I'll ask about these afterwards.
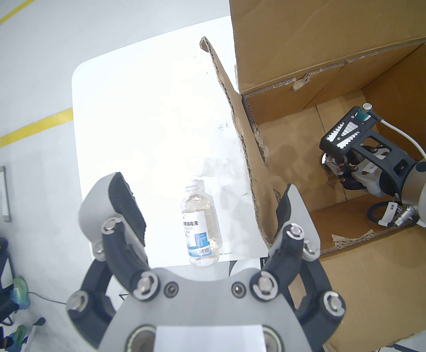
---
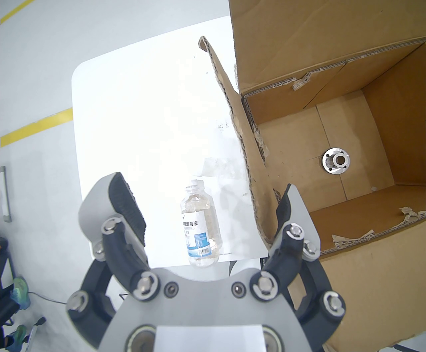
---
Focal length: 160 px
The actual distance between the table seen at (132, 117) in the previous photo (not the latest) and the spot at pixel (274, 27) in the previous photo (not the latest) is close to 36 centimeters.
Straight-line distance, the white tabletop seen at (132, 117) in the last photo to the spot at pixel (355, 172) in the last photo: 54 centimeters.
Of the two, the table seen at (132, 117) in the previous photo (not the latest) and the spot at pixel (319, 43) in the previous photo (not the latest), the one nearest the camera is the spot at pixel (319, 43) in the previous photo (not the latest).
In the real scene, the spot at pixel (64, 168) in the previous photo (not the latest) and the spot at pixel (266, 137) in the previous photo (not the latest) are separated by 144 centimeters, point to point.
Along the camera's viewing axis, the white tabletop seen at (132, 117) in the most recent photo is 40 centimeters out.
